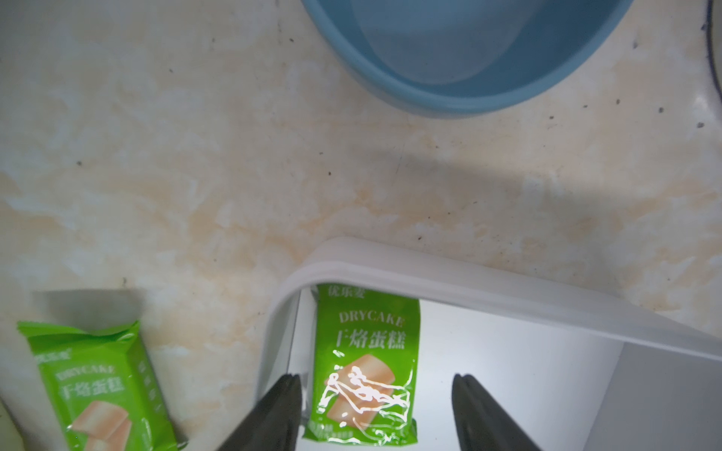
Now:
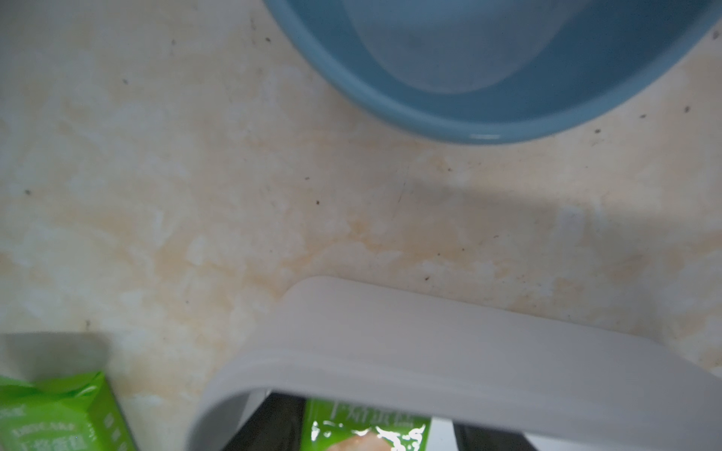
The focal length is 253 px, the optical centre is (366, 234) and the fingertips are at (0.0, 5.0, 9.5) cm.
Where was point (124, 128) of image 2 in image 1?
[167, 109]
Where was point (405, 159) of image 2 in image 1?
[401, 138]
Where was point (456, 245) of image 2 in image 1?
[443, 210]
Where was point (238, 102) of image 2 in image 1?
[265, 90]
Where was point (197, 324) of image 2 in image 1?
[223, 280]
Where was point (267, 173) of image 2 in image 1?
[288, 148]
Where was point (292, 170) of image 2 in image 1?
[308, 146]
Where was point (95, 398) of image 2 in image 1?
[133, 344]
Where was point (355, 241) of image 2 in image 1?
[360, 206]
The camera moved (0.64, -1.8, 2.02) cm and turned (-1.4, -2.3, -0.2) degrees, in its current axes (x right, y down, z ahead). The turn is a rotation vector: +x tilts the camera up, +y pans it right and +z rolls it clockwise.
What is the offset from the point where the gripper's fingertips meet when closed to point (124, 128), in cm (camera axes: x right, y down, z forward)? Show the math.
Same point in image 1: (167, 109)
Lens distortion: small
Corrected for the turn = (167, 109) rotated by (1.4, 2.3, 0.2) degrees = (181, 104)
Shift in x = 181 - 124 = 57 px
Pixels from centre = 181 - 366 = -185 px
Depth = (focal length · move right - pixels from centre · move ahead) / shift = (253 · 0.64 - (-185) · 2.02) / 57 = (161.92 - (-373.7)) / 57 = 535.62 / 57 = 9.4 cm
Right of the camera ≈ -9.0 cm
Down from the camera ≈ -3.7 cm
From the fingertips = (right, down, depth) - fingertips = (-9.0, -3.7, 9.4) - (0.0, 5.0, 9.5) = (-9.0, -8.7, -0.1) cm
If I closed now, would that point be between the fingertips? no
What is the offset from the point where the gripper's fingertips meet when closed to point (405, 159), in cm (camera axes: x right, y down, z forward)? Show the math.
Same point in image 1: (401, 138)
Lens distortion: small, but non-square pixels can throw off triangulation
Depth by eye ≈ 9.4 cm
Right of the camera ≈ 1.5 cm
Down from the camera ≈ -2.6 cm
From the fingertips = (right, down, depth) - fingertips = (1.5, -2.6, 9.4) - (0.0, 5.0, 9.5) = (1.5, -7.6, -0.1) cm
If I closed now, would that point be between the fingertips? no
